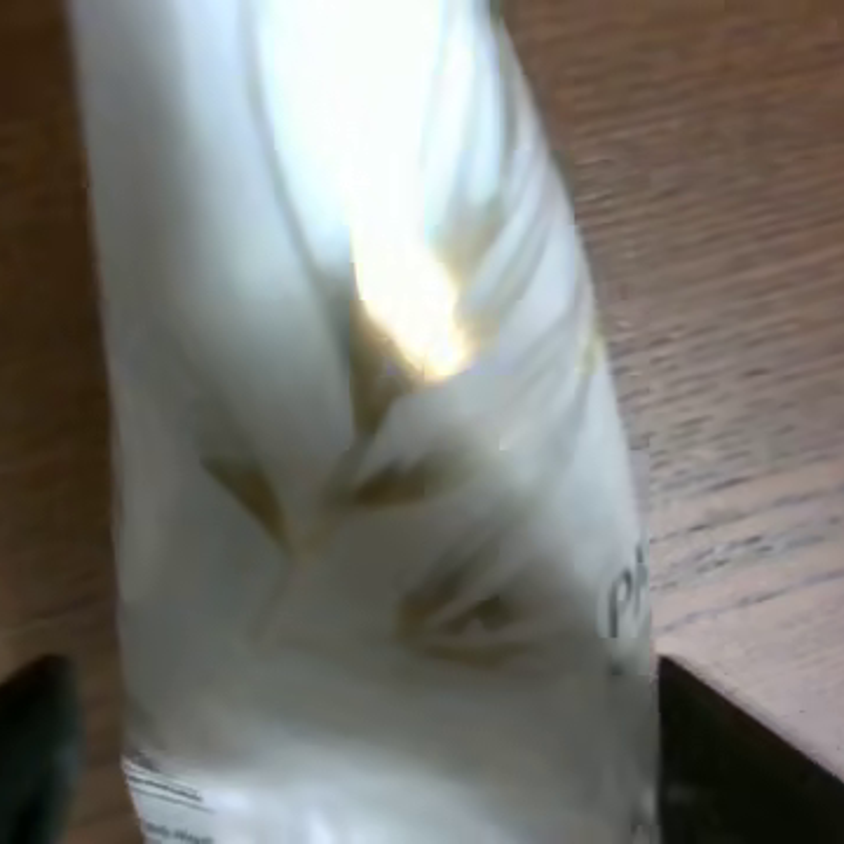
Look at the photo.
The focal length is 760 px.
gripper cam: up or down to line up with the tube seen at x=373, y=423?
Up.
